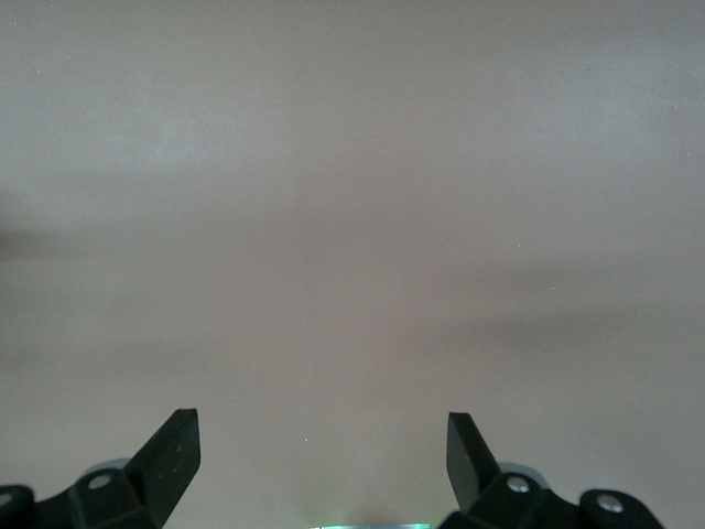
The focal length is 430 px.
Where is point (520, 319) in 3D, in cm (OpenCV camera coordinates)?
(23.7, 7.6, 61.0)

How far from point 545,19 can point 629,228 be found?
0.982ft

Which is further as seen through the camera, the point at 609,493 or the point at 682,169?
the point at 682,169

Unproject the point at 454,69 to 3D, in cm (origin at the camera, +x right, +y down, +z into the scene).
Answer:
(12.8, -25.3, 54.6)

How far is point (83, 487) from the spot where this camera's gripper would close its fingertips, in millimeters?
82

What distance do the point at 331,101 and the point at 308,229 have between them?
17.0cm

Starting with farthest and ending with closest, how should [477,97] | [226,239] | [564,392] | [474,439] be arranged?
1. [564,392]
2. [226,239]
3. [477,97]
4. [474,439]

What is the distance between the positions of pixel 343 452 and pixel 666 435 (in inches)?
19.42

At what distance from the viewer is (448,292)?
0.60 m

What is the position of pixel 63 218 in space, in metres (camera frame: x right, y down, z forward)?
(-0.405, -0.066, 0.585)

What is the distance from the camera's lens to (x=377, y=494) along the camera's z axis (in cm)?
66.6

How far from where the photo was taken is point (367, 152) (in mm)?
567

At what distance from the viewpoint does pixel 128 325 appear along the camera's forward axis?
0.61m

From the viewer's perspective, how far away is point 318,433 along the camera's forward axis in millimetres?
646

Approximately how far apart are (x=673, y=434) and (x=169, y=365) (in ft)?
2.51

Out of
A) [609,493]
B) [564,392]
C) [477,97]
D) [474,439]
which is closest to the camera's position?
[609,493]

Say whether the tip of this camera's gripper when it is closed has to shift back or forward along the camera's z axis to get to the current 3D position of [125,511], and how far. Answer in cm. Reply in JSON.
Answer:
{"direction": "back", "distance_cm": 6.7}

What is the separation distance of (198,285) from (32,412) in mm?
334

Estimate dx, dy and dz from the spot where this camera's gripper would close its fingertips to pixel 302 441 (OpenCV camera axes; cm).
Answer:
(-7.0, 20.8, 48.5)

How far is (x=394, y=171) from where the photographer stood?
57.1 cm

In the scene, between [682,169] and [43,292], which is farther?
[43,292]

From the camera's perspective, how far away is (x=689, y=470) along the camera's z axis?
0.65m

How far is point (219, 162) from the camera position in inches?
22.41

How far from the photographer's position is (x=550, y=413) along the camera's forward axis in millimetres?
637

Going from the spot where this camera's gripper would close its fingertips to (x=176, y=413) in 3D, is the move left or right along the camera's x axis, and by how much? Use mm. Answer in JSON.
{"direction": "left", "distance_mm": 52}

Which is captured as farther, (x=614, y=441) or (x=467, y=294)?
(x=614, y=441)

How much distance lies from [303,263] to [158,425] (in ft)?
1.11
